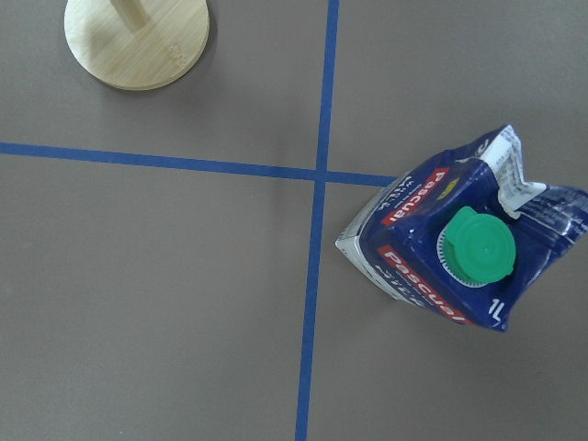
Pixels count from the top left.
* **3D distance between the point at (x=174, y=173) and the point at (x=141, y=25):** 13 centimetres
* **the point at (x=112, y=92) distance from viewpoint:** 38 centimetres
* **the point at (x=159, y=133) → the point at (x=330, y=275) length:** 20 centimetres
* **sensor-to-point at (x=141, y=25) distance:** 37 centimetres
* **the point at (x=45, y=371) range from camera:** 36 centimetres
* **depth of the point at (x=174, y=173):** 38 centimetres
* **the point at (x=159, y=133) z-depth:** 38 centimetres
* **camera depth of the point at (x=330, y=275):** 38 centimetres
